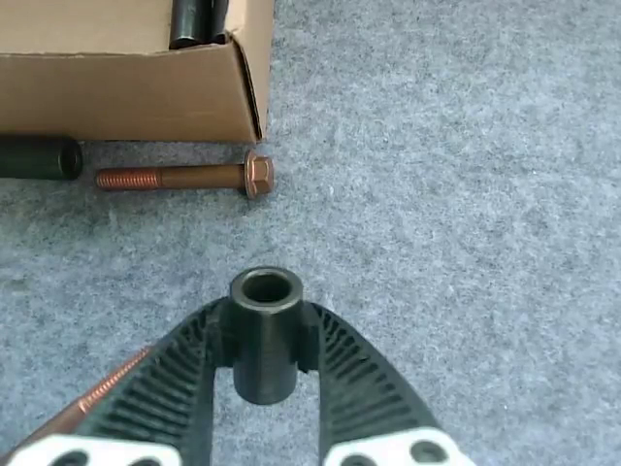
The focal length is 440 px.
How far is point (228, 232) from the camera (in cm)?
18.9
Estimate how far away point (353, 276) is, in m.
0.18
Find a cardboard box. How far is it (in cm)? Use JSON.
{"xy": [89, 70], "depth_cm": 14.1}
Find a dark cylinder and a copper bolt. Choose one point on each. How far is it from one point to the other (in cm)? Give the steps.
Dark cylinder: at (266, 293), depth: about 12.0 cm
Copper bolt: at (253, 175), depth: about 17.6 cm
Offset in the image plane: about 4.2 cm
Depth offset = 17.6 - 12.0 = 5.6 cm
Straight-line distance = sqrt(offset in the image plane^2 + depth offset^2) = sqrt(4.2^2 + 5.6^2) = 7.0 cm
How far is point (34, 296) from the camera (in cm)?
18.5
